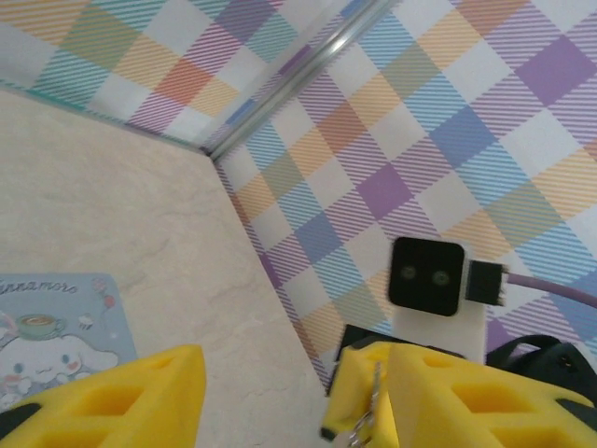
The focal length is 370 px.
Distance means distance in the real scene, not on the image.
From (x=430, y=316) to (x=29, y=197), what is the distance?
1.592 ft

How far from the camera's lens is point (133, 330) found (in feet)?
1.52

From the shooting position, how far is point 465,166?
0.69m

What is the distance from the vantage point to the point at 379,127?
0.77 m

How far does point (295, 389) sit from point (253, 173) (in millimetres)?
508

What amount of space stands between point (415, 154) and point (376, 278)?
0.26 m

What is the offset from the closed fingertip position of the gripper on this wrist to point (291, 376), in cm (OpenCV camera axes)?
(-0.4, 23.7, 56.5)

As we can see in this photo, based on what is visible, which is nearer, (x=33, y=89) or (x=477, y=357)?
(x=477, y=357)

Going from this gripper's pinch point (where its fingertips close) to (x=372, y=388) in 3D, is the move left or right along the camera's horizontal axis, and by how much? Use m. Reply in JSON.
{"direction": "right", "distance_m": 0.028}

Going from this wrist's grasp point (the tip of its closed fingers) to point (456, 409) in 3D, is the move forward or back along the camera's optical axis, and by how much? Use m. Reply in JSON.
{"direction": "back", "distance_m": 0.032}

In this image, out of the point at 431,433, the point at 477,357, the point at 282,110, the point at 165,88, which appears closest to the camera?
the point at 431,433

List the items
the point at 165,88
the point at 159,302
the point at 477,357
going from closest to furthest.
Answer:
the point at 477,357 < the point at 159,302 < the point at 165,88

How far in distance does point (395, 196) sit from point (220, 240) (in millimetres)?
364

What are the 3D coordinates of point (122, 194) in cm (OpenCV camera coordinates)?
(-27.5, -4.9, 58.8)

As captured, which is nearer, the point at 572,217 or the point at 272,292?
the point at 572,217

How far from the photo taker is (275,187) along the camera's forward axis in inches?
34.53

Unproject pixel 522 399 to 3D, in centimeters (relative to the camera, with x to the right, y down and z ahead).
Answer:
(4.1, 3.1, 6.4)

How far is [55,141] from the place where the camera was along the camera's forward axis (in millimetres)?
540

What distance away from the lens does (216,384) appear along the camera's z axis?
518 millimetres

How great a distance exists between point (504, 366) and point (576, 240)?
1.590 ft

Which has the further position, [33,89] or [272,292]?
[272,292]

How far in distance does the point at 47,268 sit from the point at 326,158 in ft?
1.88

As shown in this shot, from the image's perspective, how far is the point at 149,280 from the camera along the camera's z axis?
0.53 meters

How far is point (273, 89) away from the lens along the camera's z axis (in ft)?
2.81

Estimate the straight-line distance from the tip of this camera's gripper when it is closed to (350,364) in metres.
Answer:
0.06

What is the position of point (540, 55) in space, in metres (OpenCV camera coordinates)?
(0.435, -0.298, 0.637)

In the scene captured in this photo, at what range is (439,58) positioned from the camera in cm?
71.8
